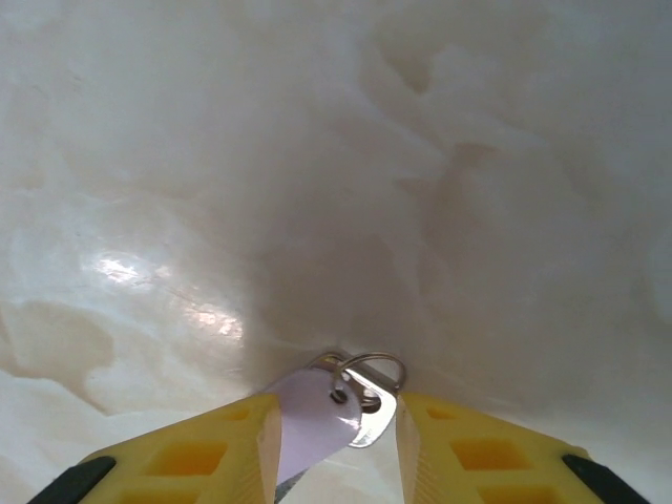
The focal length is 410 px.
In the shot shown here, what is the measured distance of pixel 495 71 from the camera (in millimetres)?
76

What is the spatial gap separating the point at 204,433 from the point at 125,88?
6.9cm

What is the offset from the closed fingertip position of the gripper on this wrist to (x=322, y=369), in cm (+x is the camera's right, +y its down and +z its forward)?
(-0.4, -0.9, 0.5)

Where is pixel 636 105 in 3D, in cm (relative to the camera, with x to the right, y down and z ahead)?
(5.5, -2.8, 7.5)

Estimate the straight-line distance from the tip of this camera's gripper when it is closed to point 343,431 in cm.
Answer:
0.9

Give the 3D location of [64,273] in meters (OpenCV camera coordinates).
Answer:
(-0.065, 0.004, 0.098)

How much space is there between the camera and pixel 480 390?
0.314 ft

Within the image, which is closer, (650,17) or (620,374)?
(650,17)

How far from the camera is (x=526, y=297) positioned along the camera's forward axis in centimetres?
8.8

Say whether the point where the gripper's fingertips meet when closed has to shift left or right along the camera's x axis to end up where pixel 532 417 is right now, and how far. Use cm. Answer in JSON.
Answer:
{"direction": "right", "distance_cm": 4.6}

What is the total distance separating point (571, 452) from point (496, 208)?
1.76 inches

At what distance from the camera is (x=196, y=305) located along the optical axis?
97 millimetres

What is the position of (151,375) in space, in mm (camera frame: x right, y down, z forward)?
(-47, 30, 104)

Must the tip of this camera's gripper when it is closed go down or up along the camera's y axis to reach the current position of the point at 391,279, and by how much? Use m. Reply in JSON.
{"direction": "up", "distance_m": 0.030}

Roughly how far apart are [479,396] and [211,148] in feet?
0.268

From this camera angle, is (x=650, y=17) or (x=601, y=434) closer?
(x=650, y=17)

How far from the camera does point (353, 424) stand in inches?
3.89

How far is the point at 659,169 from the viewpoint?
0.255 ft

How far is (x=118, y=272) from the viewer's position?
0.096m

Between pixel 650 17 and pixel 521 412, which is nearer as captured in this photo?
pixel 650 17

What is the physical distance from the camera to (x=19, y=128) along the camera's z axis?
0.289ft

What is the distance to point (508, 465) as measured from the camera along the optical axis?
0.224ft
